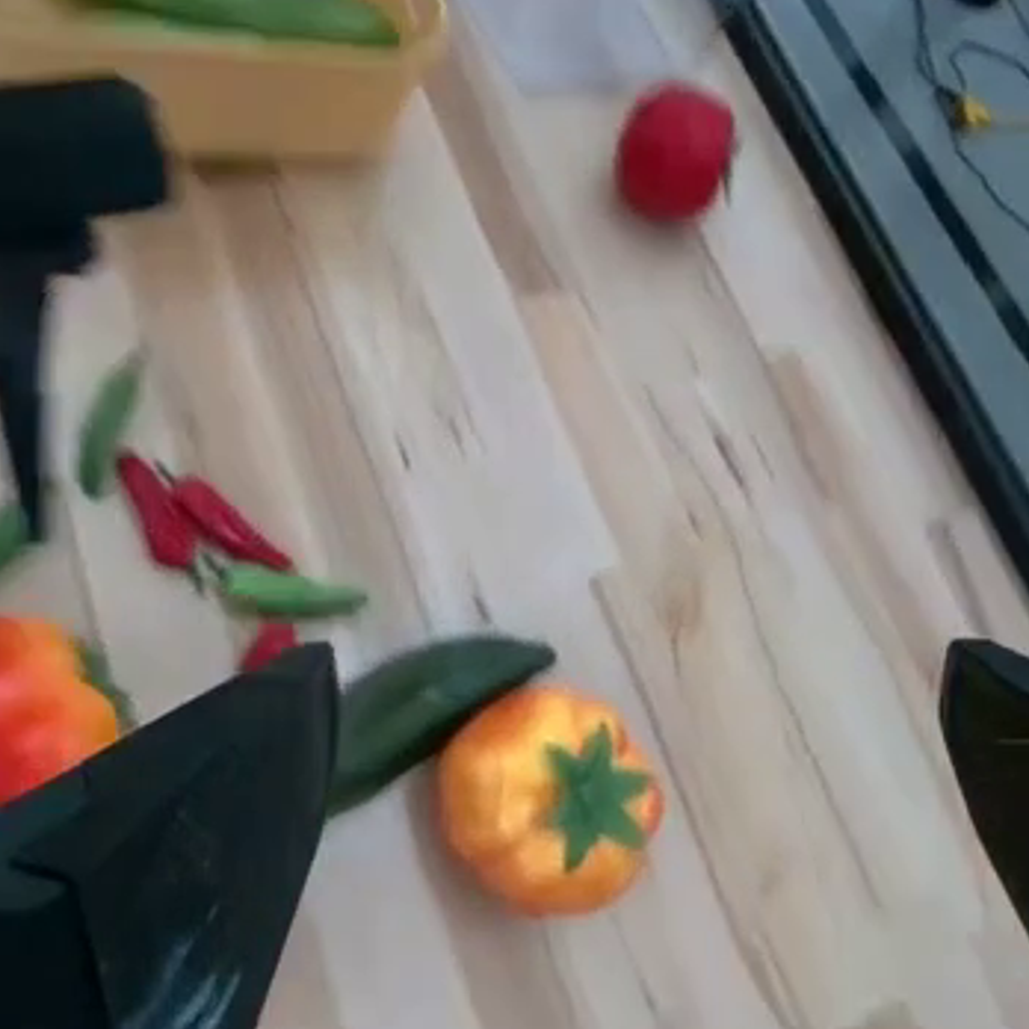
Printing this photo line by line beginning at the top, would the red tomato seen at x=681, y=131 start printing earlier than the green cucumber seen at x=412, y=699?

yes

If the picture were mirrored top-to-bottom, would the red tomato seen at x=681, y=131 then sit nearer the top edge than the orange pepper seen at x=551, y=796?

no

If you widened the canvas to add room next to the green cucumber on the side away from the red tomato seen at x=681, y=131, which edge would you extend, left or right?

left

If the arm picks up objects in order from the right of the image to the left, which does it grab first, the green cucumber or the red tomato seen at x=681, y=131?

the red tomato

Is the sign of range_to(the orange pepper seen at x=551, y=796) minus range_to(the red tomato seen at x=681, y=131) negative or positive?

negative

